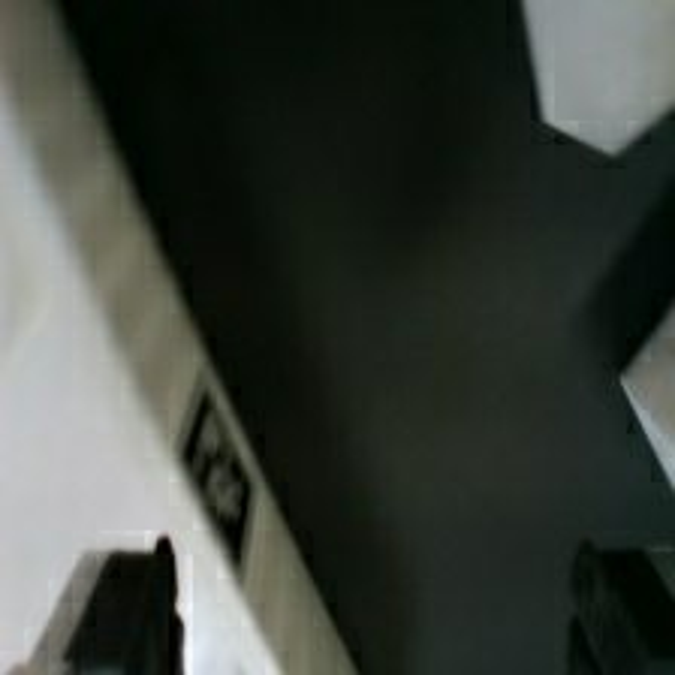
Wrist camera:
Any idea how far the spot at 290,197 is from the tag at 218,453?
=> About 1.6 inches.
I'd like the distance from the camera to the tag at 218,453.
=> The depth is 4.8 inches.
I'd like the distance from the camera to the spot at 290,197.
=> I'd say 4.8 inches.
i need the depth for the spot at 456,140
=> Looks like 4.8 inches.
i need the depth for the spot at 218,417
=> I'd say 4.9 inches.
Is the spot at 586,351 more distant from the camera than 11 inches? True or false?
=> false
